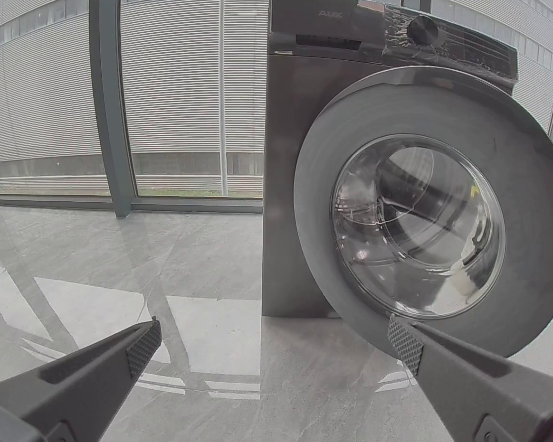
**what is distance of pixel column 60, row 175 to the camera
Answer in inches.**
Around 47.5in.

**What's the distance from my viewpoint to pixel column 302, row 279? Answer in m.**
Around 0.656m.

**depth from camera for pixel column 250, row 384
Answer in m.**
Around 0.570m.

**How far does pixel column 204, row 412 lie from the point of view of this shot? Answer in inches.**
Around 19.5in.

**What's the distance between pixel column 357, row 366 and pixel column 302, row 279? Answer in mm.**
Around 291mm.

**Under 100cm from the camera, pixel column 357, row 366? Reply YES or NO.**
YES.

